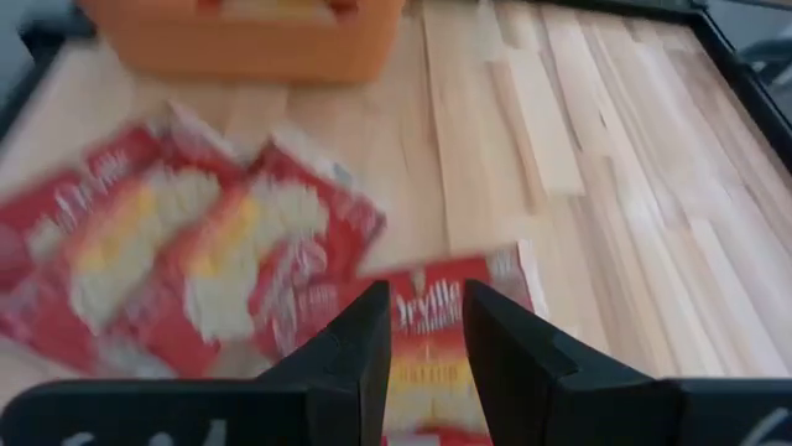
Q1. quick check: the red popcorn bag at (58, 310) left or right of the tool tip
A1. left

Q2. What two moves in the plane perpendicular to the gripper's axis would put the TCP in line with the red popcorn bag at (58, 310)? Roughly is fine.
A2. left: 8 in; down: 3 in

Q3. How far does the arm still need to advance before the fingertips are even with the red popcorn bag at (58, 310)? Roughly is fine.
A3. about 4 in

